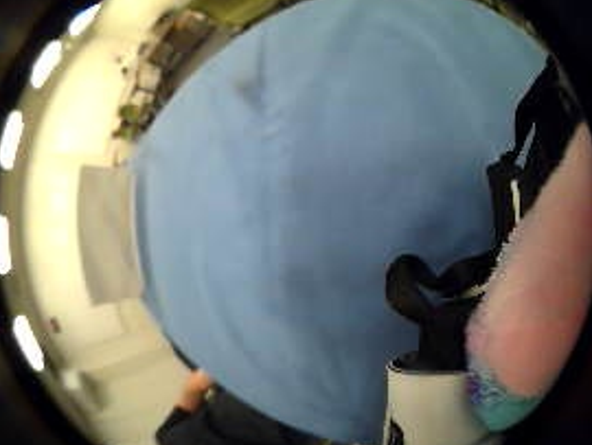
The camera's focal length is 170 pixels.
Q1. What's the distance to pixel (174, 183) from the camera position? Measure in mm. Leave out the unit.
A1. 189

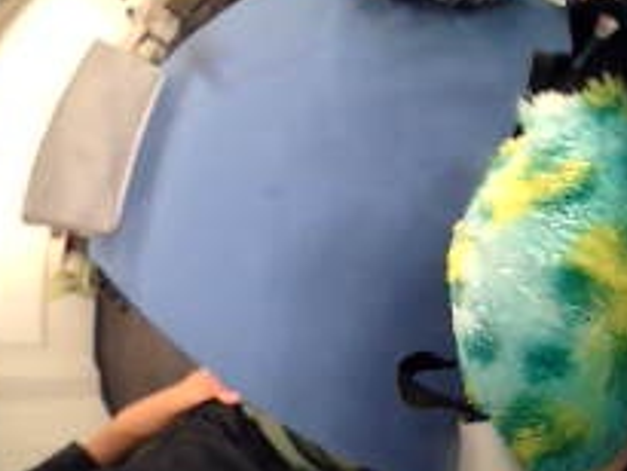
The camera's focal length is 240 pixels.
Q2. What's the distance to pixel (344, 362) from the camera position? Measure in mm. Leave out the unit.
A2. 107

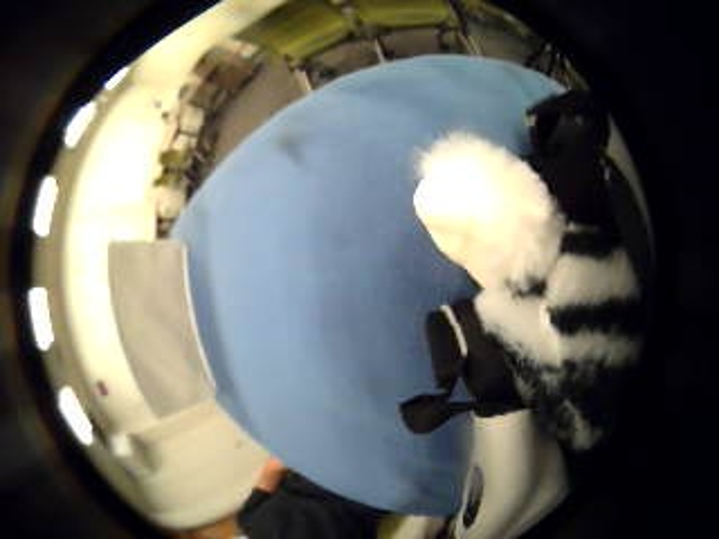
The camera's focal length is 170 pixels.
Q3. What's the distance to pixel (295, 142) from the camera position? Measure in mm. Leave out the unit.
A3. 127

